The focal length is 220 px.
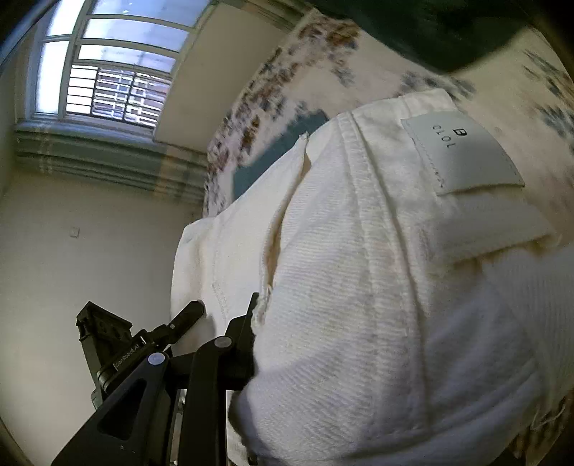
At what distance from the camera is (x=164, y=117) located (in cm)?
127.5

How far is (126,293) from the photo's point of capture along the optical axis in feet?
4.83

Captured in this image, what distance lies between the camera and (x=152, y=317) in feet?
5.00

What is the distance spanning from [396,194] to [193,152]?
1.92m

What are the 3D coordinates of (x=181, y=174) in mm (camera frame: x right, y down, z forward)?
(-901, -605, 1707)

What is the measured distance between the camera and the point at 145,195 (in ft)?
5.83

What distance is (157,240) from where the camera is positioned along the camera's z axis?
6.205 feet

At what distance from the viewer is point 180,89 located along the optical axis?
1.11 m

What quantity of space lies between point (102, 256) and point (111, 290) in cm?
33.2

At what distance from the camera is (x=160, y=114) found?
1.24 metres

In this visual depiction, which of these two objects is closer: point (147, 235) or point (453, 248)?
point (453, 248)

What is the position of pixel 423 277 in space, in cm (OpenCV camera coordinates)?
(4.8, 1.2, 6.6)

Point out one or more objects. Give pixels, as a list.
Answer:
- grey label (463, 151)

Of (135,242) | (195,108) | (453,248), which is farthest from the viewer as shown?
(135,242)

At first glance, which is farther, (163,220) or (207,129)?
(163,220)

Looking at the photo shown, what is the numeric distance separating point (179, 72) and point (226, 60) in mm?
327

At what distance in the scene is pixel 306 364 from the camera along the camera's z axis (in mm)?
63

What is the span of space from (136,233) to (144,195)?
14.82 inches
